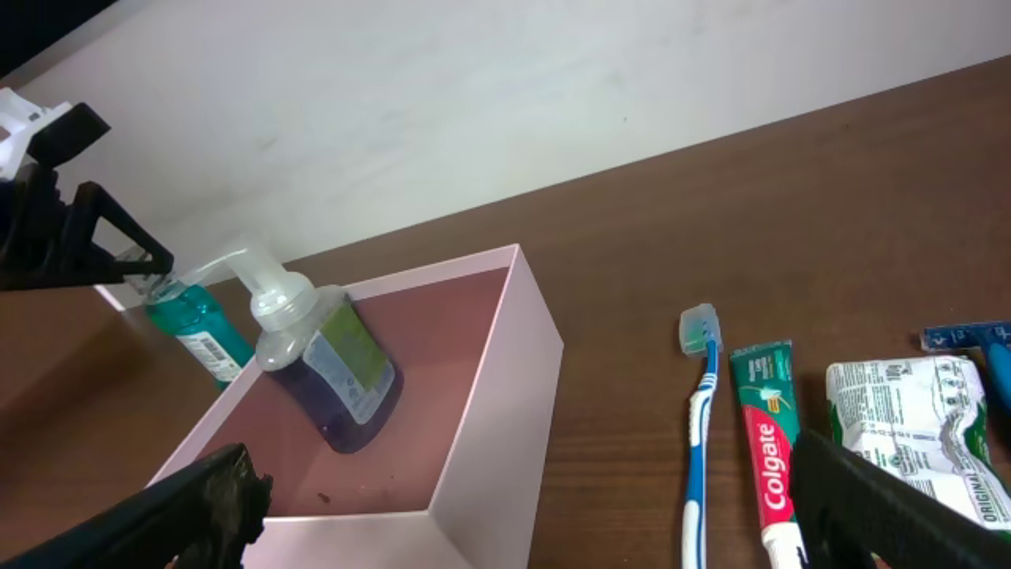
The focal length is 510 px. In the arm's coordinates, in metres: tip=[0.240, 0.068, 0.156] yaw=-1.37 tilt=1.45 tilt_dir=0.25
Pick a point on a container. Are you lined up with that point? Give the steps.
Container: at (528, 340)
Going straight down, the gripper lands: below the picture
Error right in the picture ≈ -0.031 m
Error up in the picture ≈ 0.189 m
Picture right, in the arm's axes = (cos(yaw), sin(yaw)) = (cos(-1.37), sin(-1.37)) = (0.199, -0.980)
Picture up, in the arm's axes = (-sin(yaw), cos(yaw)) = (0.980, 0.199)
Move = error right × picture right + error up × picture up = -0.031 × (0.199, -0.980) + 0.189 × (0.980, 0.199) = (0.179, 0.068) m
Target = tip + move = (0.240, 0.068) + (0.179, 0.068) = (0.419, 0.136) m
Distance to move = √(0.179² + 0.068²) = 0.191 m
Lined up (within 0.02 m)? 0.191 ≥ 0.02, so no
